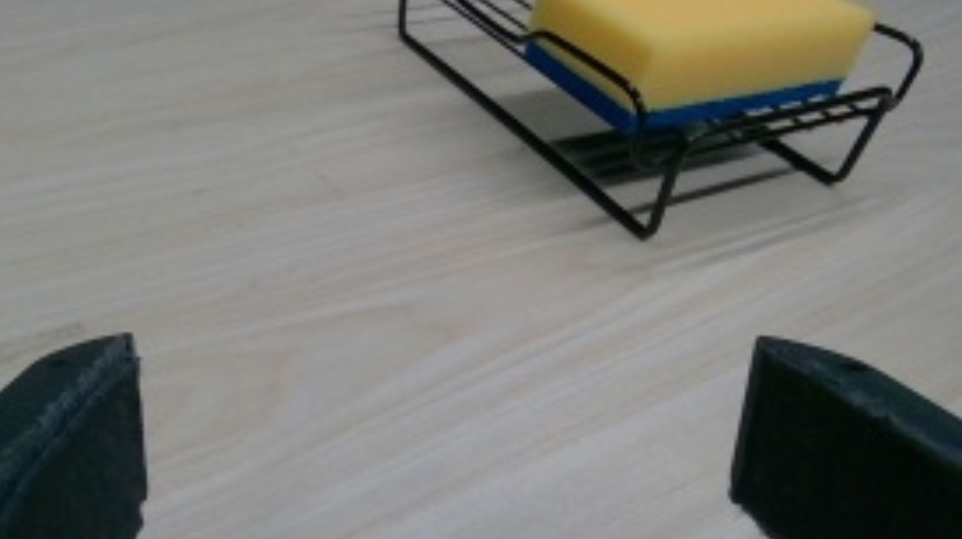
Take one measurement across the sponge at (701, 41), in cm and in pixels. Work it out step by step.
Actual span ≈ 13.0 cm
Opposite edges: (526, 54), (868, 29)
Span in pixels = √((868 - 526)² + (54 - 29)²) = 343 px
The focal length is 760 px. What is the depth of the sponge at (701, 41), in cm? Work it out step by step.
Distance = focal length · actual span / span in pixels = 760 · 13.0 / 343 = 28.8 cm
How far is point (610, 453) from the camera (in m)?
0.21
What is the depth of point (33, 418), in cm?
7.6
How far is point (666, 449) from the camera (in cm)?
21.4
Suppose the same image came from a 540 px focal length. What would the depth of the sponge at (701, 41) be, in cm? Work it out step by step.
Distance = focal length · actual span / span in pixels = 540 · 13.0 / 343 = 20.5 cm
